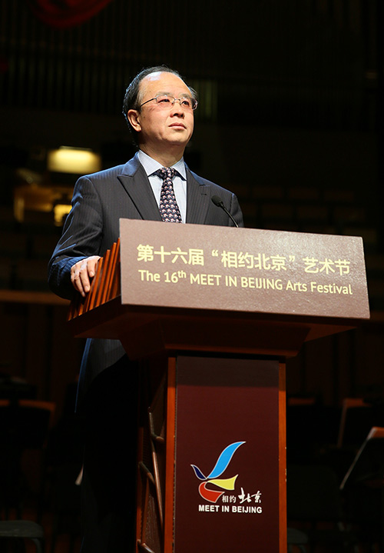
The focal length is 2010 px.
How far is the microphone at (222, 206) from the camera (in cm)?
543.8
